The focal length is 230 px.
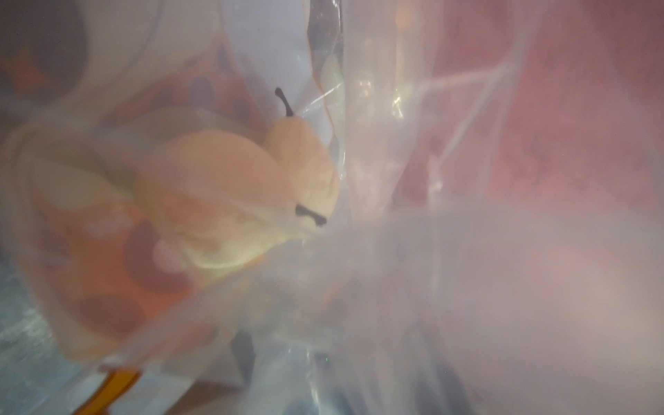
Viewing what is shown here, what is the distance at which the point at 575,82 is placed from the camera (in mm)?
396

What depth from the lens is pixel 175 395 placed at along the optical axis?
0.12 metres

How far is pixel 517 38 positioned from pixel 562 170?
239 mm

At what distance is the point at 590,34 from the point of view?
37.5cm

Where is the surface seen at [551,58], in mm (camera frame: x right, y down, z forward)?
(384, -238, 402)

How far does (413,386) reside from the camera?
0.658ft

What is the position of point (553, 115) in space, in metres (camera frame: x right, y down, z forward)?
(0.403, -0.153, 0.419)

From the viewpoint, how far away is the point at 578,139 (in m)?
0.41

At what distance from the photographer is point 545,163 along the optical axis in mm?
440

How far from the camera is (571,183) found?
43.1 centimetres

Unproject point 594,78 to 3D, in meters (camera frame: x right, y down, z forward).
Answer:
(0.438, -0.198, 0.385)

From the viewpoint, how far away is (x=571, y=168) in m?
0.42

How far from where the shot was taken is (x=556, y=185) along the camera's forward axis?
1.452ft

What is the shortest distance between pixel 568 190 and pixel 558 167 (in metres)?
0.04

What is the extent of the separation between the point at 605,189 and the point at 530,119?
170 millimetres

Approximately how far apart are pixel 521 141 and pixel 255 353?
55.3cm
